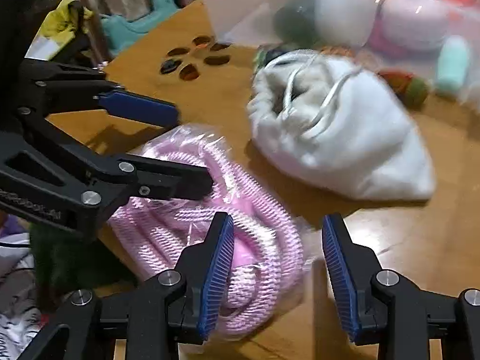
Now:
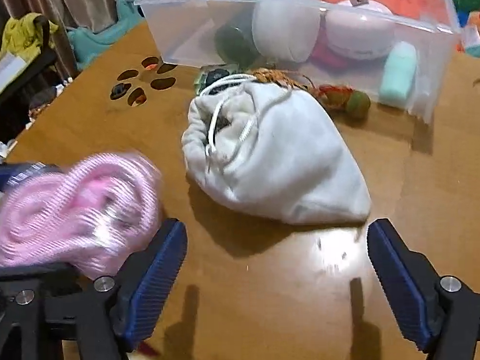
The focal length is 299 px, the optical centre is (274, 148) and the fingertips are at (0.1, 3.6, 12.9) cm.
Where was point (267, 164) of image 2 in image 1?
[348, 132]
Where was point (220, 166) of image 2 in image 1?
[298, 132]
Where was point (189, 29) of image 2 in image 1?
[243, 10]
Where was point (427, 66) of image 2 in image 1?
out of view
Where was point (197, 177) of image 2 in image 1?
[268, 144]
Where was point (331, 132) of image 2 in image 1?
[401, 110]
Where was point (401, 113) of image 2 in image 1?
[454, 103]
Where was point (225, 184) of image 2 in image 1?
[303, 149]
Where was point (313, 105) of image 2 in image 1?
[381, 83]
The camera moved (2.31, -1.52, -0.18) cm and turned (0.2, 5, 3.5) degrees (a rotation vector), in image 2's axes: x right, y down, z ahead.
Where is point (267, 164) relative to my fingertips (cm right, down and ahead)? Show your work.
Match in image 1: (348, 132)
Lens distortion: small
With the camera's turn undone = (348, 132) rotated by (-0.2, -5, -3.5) degrees = (320, 130)
Shift in x = 320 - 267 = 53 px
Pixels from centre = 320 - 274 = 46 px
Depth = (focal length * move right - pixels from centre * move ahead) / shift = (299 * 2.31 - 46 * (-0.18)) / 53 = (690.69 - (-8.28)) / 53 = 698.97 / 53 = 13.2 cm
Right of the camera = (x - centre x) * depth / focal length = (267 - 274) * 13.2 / 299 = -0.3 cm
Down from the camera = (y - centre y) * depth / focal length = (164 - 148) * 13.2 / 299 = 0.7 cm
Offset = (right, down, depth) - fingertips = (-0.3, 0.7, 13.2) - (0.1, 3.6, 12.9) = (-0.4, -2.9, 0.3) cm
Would closing now pinch that exact spot? no
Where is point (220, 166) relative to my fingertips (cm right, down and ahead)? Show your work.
Match in image 1: (298, 132)
Lens distortion: small
With the camera's turn undone = (298, 132) rotated by (-0.2, -5, -3.5) degrees = (271, 132)
Shift in x = 271 - 220 = 51 px
Pixels from centre = 271 - 274 = -3 px
Depth = (focal length * move right - pixels from centre * move ahead) / shift = (299 * 2.31 - (-3) * (-0.18)) / 51 = (690.69 - 0.54) / 51 = 690.15 / 51 = 13.5 cm
Right of the camera = (x - centre x) * depth / focal length = (220 - 274) * 13.5 / 299 = -2.4 cm
Down from the camera = (y - centre y) * depth / focal length = (166 - 148) * 13.5 / 299 = 0.8 cm
Offset = (right, down, depth) - fingertips = (-2.4, 0.8, 13.5) - (0.1, 3.6, 12.9) = (-2.5, -2.8, 0.6) cm
Would closing now pinch that exact spot? no
